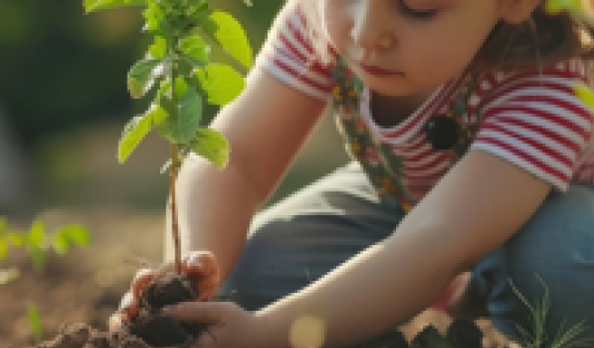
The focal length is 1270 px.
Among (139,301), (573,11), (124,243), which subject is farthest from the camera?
(124,243)

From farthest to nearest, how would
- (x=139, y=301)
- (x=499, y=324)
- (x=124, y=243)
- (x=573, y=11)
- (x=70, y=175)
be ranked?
(x=70, y=175) → (x=124, y=243) → (x=499, y=324) → (x=139, y=301) → (x=573, y=11)

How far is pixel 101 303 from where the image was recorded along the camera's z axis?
3363mm

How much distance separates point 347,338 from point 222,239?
478 mm

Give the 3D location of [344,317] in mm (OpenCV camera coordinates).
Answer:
(84, 257, 2277)

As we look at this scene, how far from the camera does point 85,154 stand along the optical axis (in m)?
9.92

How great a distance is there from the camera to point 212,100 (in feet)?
6.71

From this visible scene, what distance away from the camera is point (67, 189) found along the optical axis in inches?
366

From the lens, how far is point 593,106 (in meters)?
1.77

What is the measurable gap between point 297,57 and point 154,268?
66cm

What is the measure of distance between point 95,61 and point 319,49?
23.7 ft

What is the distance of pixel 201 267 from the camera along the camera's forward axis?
230 centimetres

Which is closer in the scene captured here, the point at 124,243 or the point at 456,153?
the point at 456,153

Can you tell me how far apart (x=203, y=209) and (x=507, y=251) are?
2.08 feet

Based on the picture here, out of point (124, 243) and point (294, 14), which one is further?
point (124, 243)

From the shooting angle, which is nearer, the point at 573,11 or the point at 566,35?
the point at 573,11

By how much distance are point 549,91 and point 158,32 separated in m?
0.86

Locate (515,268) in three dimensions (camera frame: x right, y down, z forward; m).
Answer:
(0.44, 0.19, 2.56)

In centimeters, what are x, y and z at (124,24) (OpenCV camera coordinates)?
(-130, -112, 948)

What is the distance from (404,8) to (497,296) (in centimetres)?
73

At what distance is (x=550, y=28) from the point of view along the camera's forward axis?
2559mm

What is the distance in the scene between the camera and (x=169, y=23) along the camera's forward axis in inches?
79.4

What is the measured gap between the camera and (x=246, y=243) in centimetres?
290
